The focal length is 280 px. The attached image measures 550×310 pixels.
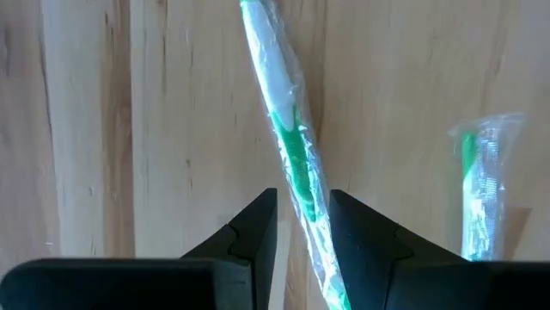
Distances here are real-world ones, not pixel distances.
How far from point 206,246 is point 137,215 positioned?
0.352 ft

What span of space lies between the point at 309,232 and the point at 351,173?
0.037 m

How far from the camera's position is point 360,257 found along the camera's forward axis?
7.5cm

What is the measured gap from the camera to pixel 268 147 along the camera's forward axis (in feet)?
0.470

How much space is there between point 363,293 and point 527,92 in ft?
0.448

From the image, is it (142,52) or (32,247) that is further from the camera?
(32,247)

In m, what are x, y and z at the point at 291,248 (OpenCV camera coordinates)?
(0.008, 0.050, 0.153)

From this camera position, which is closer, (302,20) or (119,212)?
(302,20)

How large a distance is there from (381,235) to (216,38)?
0.115 meters

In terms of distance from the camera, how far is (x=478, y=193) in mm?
145

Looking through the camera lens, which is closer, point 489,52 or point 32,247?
point 489,52

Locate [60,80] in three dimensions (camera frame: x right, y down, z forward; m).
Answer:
(-0.110, -0.039, 0.139)

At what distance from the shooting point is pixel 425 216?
14.8 centimetres

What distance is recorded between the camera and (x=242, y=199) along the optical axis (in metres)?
0.149

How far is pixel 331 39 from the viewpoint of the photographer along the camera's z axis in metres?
0.133

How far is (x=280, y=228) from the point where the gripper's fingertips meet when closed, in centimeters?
4.7

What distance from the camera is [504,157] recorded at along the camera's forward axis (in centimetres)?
14.2

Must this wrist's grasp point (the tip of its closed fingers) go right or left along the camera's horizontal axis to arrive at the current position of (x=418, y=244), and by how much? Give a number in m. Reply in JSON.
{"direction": "right", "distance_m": 0.022}

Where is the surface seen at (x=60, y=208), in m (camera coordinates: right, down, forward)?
(-0.120, 0.028, 0.152)

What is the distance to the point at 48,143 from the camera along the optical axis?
0.477ft

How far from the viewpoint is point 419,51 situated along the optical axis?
13.3cm

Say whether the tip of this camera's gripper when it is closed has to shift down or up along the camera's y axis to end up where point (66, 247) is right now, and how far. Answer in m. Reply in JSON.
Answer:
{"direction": "down", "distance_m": 0.032}

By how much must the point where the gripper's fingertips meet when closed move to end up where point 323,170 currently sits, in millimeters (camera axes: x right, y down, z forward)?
(13, -13, 32)

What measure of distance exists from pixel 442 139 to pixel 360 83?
51mm

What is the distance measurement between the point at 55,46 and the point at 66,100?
26 millimetres
